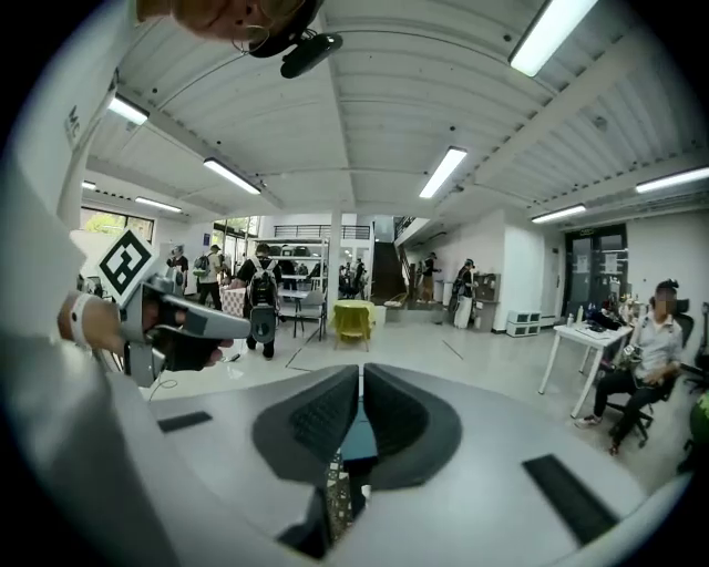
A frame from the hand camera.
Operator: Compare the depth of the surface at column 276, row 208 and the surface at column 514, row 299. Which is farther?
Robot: surface at column 276, row 208
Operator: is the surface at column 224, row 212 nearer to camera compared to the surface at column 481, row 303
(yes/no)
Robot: no
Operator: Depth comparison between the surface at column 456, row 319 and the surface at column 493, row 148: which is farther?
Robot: surface at column 456, row 319
